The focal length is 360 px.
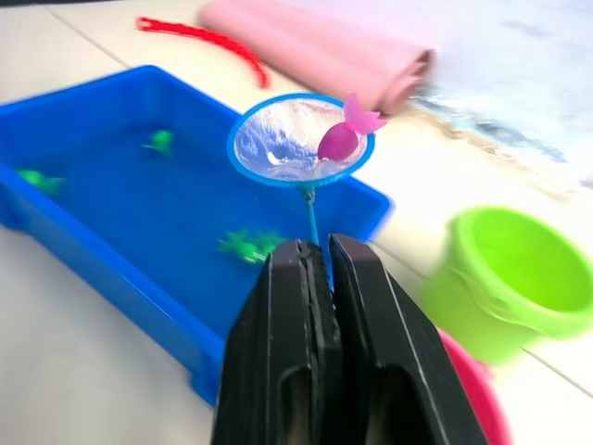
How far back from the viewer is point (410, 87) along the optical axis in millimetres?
566

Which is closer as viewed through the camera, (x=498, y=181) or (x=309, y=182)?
(x=309, y=182)

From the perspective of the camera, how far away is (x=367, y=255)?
0.256 feet

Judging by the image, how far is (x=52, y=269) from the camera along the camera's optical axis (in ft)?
0.865

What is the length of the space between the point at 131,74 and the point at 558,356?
0.464 metres

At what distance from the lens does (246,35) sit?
24.93 inches

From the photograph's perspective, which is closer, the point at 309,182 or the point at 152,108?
the point at 309,182

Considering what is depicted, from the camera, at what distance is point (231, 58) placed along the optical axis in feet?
1.952

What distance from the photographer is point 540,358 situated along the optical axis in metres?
0.303

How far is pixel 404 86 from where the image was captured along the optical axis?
0.549m

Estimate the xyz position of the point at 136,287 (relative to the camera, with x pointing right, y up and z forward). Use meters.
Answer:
(-0.091, -0.038, 0.205)

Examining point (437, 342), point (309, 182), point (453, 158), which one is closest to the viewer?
point (437, 342)

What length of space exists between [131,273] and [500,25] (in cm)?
64.3

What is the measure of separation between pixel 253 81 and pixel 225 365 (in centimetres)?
55.4

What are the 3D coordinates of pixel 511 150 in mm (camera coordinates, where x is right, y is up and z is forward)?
(336, 109, 566)

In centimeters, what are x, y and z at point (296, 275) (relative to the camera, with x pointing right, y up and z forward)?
(0.0, -1.1, 7.0)

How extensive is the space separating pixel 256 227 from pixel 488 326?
7.68 inches

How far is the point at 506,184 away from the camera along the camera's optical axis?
0.507 m

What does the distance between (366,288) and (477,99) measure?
67.5 centimetres

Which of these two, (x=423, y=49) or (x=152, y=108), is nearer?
(x=152, y=108)

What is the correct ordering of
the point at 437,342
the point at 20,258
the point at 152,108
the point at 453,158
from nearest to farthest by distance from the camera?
the point at 437,342 → the point at 20,258 → the point at 152,108 → the point at 453,158

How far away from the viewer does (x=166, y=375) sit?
0.231m

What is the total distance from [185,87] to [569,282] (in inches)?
14.30
